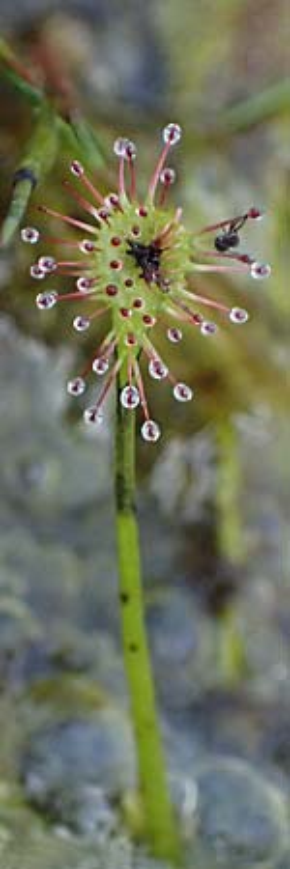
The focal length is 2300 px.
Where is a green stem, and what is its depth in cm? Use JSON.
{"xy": [140, 653], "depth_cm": 9.4}
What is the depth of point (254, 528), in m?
0.12
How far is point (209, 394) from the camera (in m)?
0.12
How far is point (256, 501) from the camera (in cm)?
12.0
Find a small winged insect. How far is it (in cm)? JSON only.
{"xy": [147, 261], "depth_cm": 8.3}
